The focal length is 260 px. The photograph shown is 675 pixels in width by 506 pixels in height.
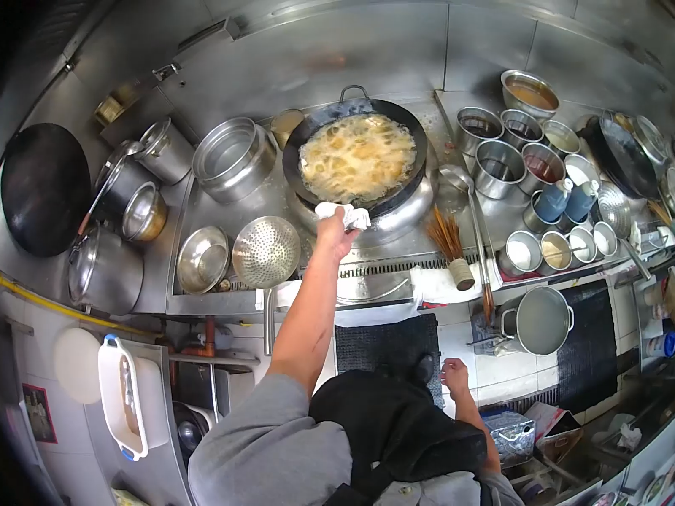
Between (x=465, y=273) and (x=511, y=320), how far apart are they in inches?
14.80

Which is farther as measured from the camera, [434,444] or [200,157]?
[200,157]

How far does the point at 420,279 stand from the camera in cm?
67.7

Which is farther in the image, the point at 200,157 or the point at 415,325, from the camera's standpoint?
the point at 415,325

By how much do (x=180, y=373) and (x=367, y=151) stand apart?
1.646 metres

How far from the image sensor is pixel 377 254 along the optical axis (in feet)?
2.796

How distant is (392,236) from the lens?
886 mm

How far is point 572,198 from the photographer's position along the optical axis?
0.525 meters

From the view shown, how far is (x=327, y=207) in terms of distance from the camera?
610 mm

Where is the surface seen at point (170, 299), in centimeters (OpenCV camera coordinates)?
(-69.6, 18.8, 89.8)

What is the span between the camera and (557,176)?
65.6 cm

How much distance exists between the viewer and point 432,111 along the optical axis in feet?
3.190

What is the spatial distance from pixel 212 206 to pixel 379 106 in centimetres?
82.3

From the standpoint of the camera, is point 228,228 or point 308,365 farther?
point 228,228

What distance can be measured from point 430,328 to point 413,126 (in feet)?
3.561

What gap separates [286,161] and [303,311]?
0.529m

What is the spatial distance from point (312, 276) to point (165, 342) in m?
1.662

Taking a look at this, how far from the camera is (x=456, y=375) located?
1.907ft

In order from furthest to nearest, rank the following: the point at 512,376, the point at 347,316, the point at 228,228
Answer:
the point at 512,376 → the point at 228,228 → the point at 347,316

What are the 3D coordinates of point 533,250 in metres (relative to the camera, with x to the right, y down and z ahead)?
(0.552, -0.006, 0.582)

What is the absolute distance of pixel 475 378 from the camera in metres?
1.234

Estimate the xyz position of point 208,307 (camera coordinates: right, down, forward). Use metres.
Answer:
(-0.459, 0.191, 0.823)

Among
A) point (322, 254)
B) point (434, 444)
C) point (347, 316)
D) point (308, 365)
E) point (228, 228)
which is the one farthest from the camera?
point (228, 228)
